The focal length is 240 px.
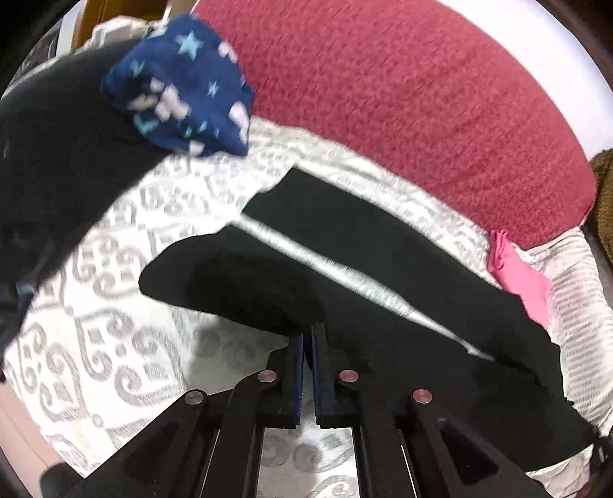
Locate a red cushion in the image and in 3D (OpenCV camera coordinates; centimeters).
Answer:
[402, 95], at (18.3, -32.4, 33.8)

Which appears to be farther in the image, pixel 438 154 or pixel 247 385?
pixel 438 154

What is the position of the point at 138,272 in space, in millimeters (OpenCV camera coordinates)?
(-155, 6, 176)

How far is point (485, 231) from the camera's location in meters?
0.476

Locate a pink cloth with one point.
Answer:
(521, 276)

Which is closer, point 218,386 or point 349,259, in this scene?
point 218,386

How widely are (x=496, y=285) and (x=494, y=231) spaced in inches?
6.23

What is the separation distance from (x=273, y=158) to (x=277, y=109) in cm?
14.7

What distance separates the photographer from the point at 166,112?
22.8cm

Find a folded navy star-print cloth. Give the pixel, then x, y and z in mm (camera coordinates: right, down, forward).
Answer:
(184, 88), at (-173, -249, 229)

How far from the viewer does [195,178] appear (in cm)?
28.4

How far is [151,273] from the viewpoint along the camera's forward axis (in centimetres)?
17.7

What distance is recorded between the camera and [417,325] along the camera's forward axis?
241mm

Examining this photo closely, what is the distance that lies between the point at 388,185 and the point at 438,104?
210 millimetres

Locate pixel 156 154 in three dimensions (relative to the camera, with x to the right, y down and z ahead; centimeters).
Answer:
(-23.0, -16.9, 27.6)

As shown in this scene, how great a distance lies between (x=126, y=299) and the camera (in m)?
0.154

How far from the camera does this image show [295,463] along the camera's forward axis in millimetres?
125

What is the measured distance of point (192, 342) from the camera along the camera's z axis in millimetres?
156

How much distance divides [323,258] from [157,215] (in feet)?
0.659

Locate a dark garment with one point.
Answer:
[57, 153]

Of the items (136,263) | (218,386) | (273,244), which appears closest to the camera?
(218,386)
